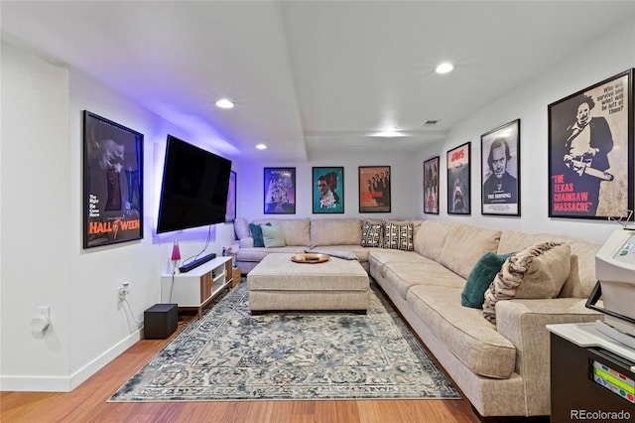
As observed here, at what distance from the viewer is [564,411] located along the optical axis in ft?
3.97

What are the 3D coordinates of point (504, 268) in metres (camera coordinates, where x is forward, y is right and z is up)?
(1.72, 1.15, -0.35)

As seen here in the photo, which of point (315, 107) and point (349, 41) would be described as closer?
point (349, 41)

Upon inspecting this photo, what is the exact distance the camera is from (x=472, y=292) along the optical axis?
6.48 ft

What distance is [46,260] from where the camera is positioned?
1.84 m

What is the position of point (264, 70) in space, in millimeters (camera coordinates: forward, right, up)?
(1874, -355, 947)

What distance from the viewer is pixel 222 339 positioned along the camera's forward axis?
2498mm

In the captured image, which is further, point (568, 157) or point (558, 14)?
point (568, 157)

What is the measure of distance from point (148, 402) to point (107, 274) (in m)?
1.00

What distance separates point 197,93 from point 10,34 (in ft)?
3.37

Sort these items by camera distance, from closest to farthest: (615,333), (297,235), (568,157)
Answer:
1. (615,333)
2. (568,157)
3. (297,235)

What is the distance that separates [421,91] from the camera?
2701mm

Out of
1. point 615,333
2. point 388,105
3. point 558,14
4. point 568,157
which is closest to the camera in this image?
point 615,333

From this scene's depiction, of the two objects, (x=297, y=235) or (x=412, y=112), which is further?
(x=297, y=235)

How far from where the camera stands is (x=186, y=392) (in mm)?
1783

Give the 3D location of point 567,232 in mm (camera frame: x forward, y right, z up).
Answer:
(2086, 1860, -159)

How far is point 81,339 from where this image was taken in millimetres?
1929

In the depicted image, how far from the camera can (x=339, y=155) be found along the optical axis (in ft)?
18.3

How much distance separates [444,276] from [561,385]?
1.59 metres

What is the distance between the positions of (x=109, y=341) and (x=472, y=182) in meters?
3.92

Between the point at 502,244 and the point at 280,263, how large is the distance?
234cm

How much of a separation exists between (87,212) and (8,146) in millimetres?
618

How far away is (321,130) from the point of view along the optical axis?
406 centimetres
